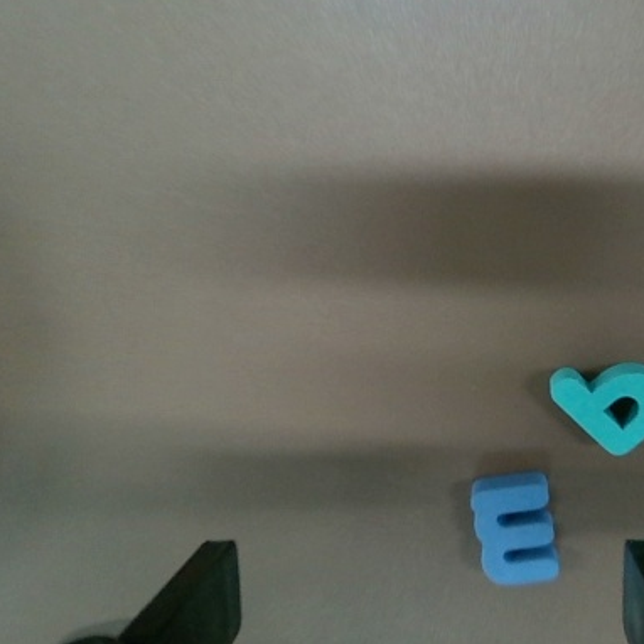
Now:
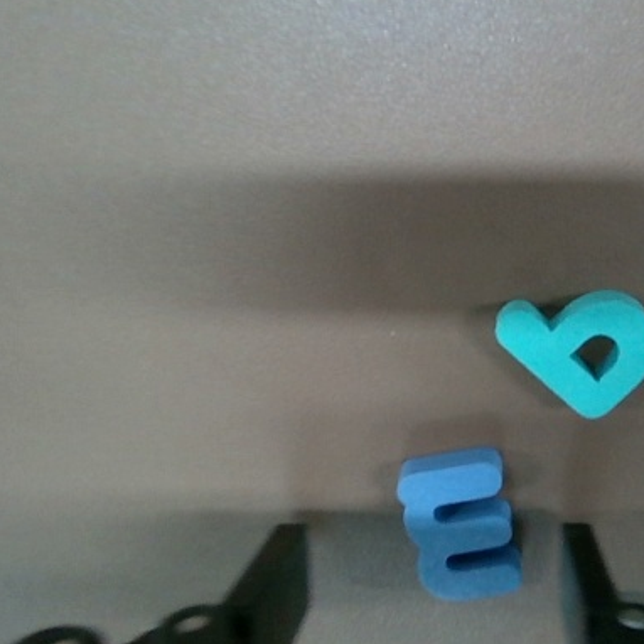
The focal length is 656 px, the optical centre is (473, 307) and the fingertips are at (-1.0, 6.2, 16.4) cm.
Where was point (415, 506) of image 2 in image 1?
[483, 514]
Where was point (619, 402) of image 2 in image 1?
[638, 444]
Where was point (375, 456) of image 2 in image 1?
[452, 474]
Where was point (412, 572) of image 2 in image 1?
[477, 561]
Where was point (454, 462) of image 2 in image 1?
[513, 483]
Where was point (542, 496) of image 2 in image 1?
[577, 507]
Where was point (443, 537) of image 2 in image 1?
[502, 538]
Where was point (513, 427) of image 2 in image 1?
[558, 457]
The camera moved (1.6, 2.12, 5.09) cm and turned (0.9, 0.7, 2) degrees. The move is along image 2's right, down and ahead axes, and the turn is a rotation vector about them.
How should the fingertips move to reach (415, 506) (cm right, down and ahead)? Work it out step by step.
In image 1: (483, 514)
Lens distortion: small
Corrected for the turn = (483, 514) rotated by (-0.9, -0.7, -2) degrees = (482, 525)
Shift in x = 482 - 415 = 67 px
Pixels from centre = 482 - 473 = 9 px
Depth = (focal length × move right - pixels from centre × move ahead) / shift = (656 × 1.6 - 9 × 5.09) / 67 = (1049.6 - 45.81) / 67 = 1003.79 / 67 = 15.0 cm
Right of the camera = (x - centre x) × depth / focal length = (415 - 473) × 15.0 / 656 = -1.3 cm
Down from the camera = (y - centre y) × depth / focal length = (506 - 307) × 15.0 / 656 = 4.6 cm
Offset = (right, down, depth) - fingertips = (-1.3, 4.6, 15.0) - (-1.0, 6.2, 16.4) = (-0.3, -1.6, -1.4) cm
If I closed now, would that point be between the fingertips? no
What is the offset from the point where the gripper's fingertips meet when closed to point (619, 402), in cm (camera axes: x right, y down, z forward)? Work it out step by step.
In image 1: (638, 444)
Lens distortion: small
Corrected for the turn = (638, 444) rotated by (-0.9, -0.7, -2) degrees = (635, 449)
Shift in y = 449 - 402 = 47 px
Pixels from centre = 449 - 307 = 142 px
Depth = (focal length × move down - pixels from centre × move ahead) / shift = (656 × 2.12 - 142 × 5.09) / 47 = (1390.72 - 722.78) / 47 = 667.94 / 47 = 14.2 cm
Right of the camera = (x - centre x) × depth / focal length = (619 - 473) × 14.2 / 656 = 3.2 cm
Down from the camera = (y - centre y) × depth / focal length = (402 - 307) × 14.2 / 656 = 2.1 cm
Offset = (right, down, depth) - fingertips = (3.2, 2.1, 14.2) - (-1.0, 6.2, 16.4) = (4.2, -4.1, -2.2) cm
If I closed now, would that point be between the fingertips? no
